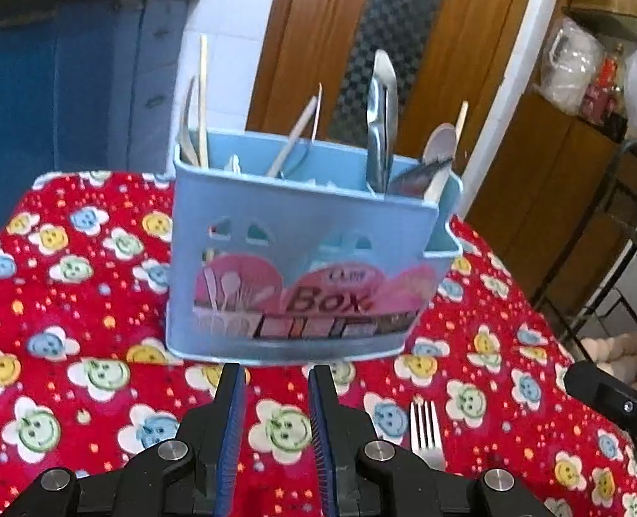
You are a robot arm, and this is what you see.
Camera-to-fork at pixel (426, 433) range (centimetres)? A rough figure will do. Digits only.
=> 24
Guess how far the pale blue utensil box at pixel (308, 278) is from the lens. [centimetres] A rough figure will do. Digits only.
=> 22
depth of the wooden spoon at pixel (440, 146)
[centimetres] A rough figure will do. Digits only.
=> 26
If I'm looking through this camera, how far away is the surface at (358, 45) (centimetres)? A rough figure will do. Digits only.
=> 122
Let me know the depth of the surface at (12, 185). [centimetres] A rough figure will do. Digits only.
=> 52
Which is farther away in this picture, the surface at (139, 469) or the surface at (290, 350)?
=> surface at (290, 350)
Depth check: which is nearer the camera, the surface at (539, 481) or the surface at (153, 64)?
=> surface at (539, 481)
